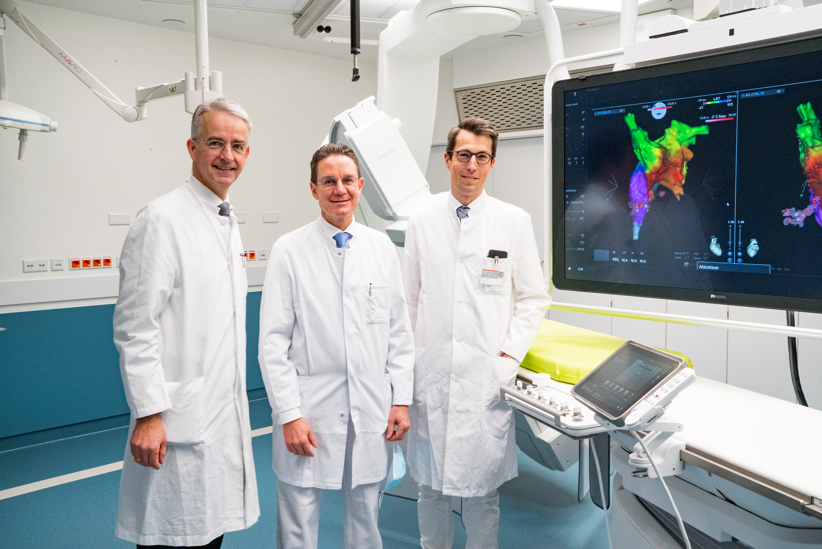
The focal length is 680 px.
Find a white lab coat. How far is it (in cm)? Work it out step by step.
Position in the image: (467, 340)
Edges: (459, 496), (484, 192)
Size in the image = √((484 − 459)² + (496 − 192)²) = 305 px
True size ≈ 102.2 cm
Depth = focal length × true size ÷ size in the image = 680 × 102.2 ÷ 305 = 227.9 cm
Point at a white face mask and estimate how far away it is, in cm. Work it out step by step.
Position in the image: (394, 471)
Edges: (381, 505), (402, 448)
Size in the image = √((402 − 381)² + (505 − 448)²) = 61 px
True size ≈ 21.8 cm
Depth = focal length × true size ÷ size in the image = 680 × 21.8 ÷ 61 = 243.0 cm
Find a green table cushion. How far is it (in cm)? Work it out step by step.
Position in the image: (573, 351)
Edges: (525, 355), (689, 359)
Size in the image = √((689 − 525)² + (359 − 355)²) = 164 px
True size ≈ 53.9 cm
Depth = focal length × true size ÷ size in the image = 680 × 53.9 ÷ 164 = 223.5 cm
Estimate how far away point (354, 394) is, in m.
2.075
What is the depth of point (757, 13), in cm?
178.6
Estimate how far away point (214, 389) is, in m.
1.931
